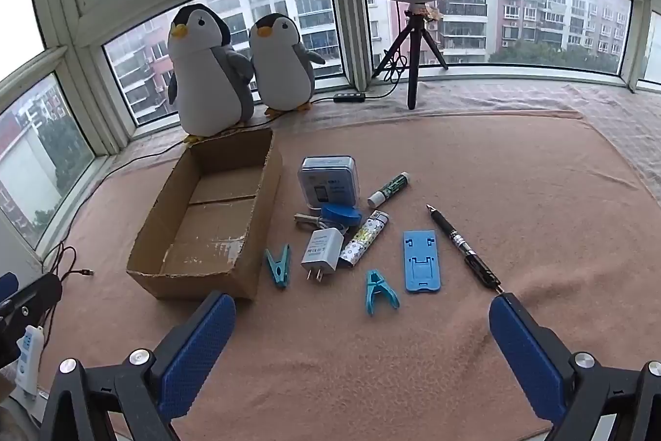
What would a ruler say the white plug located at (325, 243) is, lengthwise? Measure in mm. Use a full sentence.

The actual length of the white plug located at (325, 243) is close to 56 mm.

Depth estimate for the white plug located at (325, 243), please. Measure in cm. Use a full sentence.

From the viewpoint of this photo, the white plug located at (325, 243) is 32.5 cm away.

